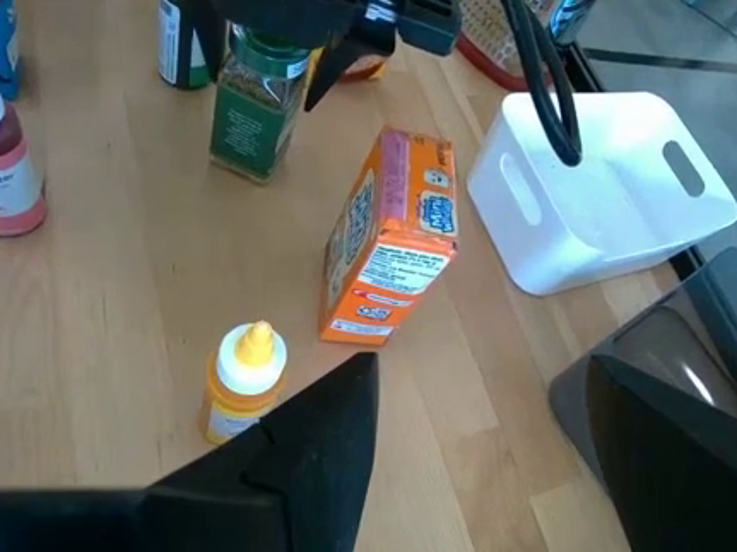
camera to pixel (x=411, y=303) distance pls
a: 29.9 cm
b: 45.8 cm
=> a
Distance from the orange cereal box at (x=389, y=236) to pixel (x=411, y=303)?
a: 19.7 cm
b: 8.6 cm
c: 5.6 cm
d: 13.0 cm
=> c
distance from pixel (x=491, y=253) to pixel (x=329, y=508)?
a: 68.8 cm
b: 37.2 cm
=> b
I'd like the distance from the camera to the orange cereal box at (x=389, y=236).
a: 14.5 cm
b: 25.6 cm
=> b
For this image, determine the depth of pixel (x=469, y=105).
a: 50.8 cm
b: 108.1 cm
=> a
